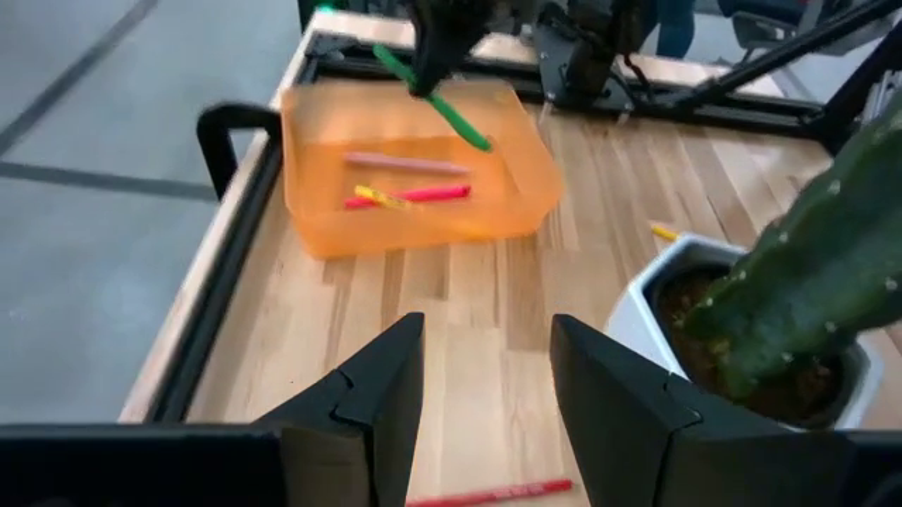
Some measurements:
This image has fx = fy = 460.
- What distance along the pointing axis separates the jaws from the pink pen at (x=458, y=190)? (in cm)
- About 38.8 cm
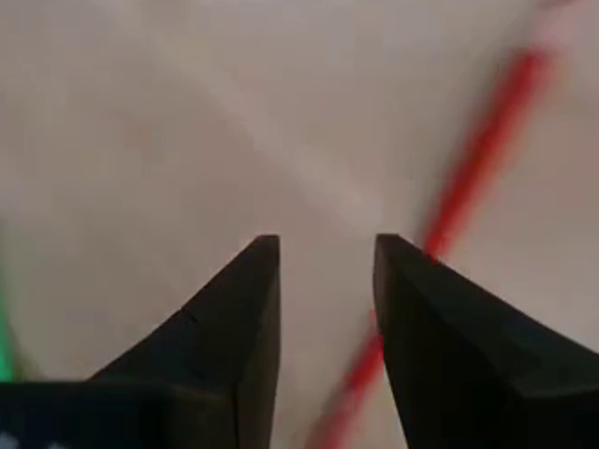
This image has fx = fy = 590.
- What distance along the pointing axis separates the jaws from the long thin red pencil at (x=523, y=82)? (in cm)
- About 3.6 cm
